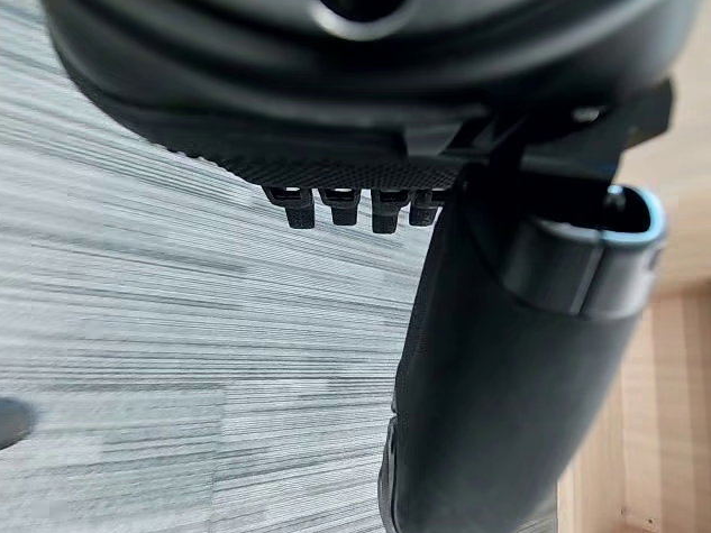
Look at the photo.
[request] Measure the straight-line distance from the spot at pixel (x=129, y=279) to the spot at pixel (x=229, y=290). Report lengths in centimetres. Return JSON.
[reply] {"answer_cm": 14.0}
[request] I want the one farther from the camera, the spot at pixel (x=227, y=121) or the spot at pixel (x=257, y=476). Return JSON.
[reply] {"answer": "spot at pixel (x=257, y=476)"}
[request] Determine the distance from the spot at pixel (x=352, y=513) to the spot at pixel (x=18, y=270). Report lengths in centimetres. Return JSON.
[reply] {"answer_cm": 67.0}
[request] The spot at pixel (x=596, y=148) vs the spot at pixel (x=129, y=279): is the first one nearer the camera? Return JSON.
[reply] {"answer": true}
